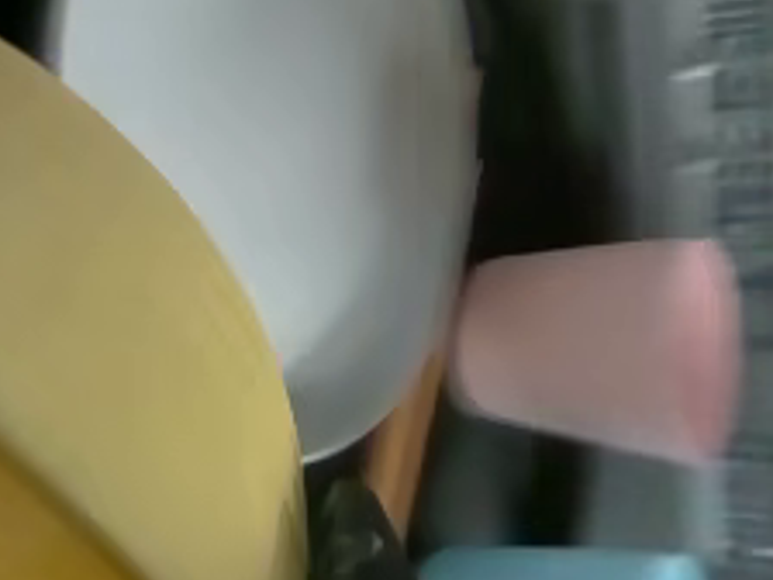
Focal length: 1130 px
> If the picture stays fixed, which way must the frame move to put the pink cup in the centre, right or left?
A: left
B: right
B
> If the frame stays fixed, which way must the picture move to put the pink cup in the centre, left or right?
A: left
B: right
A
